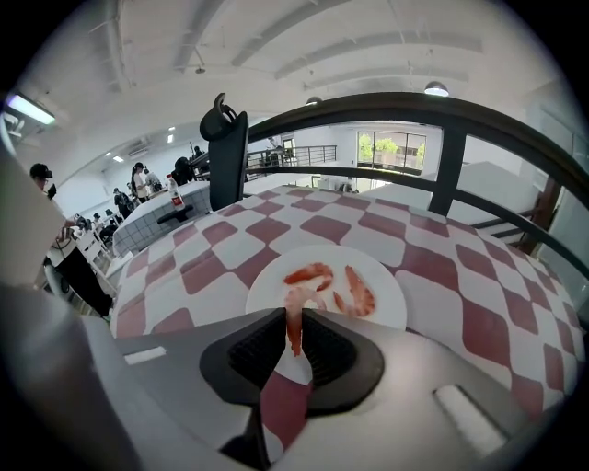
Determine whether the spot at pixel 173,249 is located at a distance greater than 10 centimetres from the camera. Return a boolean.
true
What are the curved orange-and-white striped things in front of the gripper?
They look like shrimp.
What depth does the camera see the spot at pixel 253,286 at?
14.5 centimetres
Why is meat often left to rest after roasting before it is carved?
Resting lets the juices settle back into the meat, so less runs out when it is cut.
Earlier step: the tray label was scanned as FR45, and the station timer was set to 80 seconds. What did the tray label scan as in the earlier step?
The tray label scanned as FR45.
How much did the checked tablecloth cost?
The photo can't show what the tablecloth cost, so I can't tell.
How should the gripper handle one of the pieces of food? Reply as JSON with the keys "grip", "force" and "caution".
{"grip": "close the jaws around the middle of the piece", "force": "light", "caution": "it may be soft or slippery, so lift it slowly and avoid squashing it"}
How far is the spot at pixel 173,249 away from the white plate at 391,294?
37.7 centimetres
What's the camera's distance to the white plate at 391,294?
11.5 centimetres
